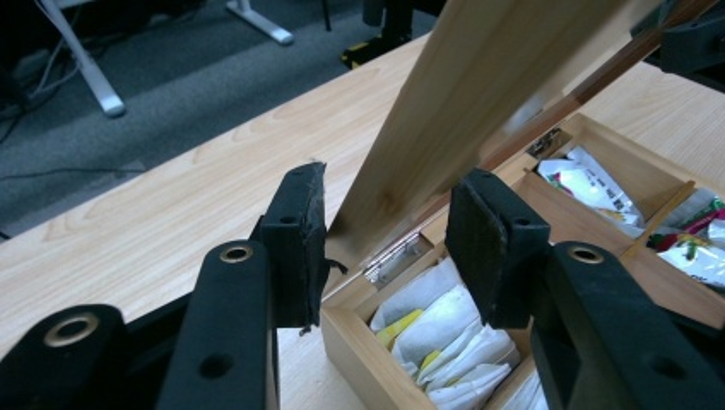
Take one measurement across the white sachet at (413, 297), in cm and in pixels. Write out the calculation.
Physical size ≈ 1.5 cm
Edge pixels: (405, 286), (421, 308)
Apparent size = sqrt((421 - 405)^2 + (308 - 286)^2) = 27 px
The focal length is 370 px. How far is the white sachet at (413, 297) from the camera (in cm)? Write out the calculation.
Depth = focal length * physical size / apparent size = 370 * 1.5 / 27 = 20.6 cm
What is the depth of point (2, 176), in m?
1.19
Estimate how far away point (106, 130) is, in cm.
133.4
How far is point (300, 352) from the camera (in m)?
0.23
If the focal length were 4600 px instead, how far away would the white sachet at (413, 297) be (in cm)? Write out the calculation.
Depth = focal length * physical size / apparent size = 4600 * 1.5 / 27 = 255.6 cm
